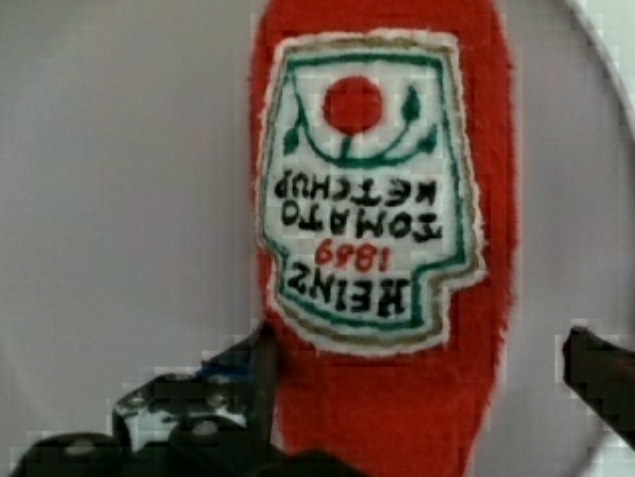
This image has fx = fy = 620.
[request] Estimate, in the real 3D scene, the distance from the surface at 195,383 to the surface at 461,53. [centimetres] Format: JSON
[reply] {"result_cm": 9.3}
[request] Does the plate @ 65,199 appear closer to the camera than the surface at 461,53 in this picture? Format: JSON
[reply] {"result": false}
[request] What's the camera depth reading for the surface at 263,149? [centimetres] Format: JSON
[reply] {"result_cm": 14.6}
[request] Measure the plate @ 65,199 to the surface at 263,149, straight line. [centimetres] Format: JSON
[reply] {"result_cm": 7.2}
[request] How much distance separates the camera from the surface at 355,63? [centimetres] Format: JSON
[reply] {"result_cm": 14.1}
[request] Please determine how far apart the surface at 213,335 and the surface at 95,371 are. [centimetres] Format: JSON
[reply] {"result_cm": 3.8}
